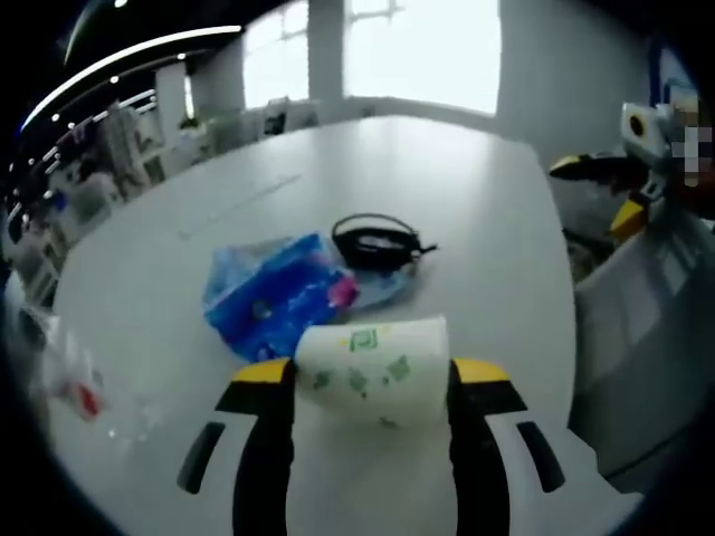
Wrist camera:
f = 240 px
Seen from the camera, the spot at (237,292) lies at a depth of 6.6 inches.
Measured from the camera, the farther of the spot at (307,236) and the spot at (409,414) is the spot at (307,236).
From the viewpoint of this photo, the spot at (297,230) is 13.1 inches away.
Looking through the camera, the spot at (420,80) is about 73.3 inches away.
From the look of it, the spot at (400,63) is 71.7 inches from the camera.
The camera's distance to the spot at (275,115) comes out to 86.0 inches.
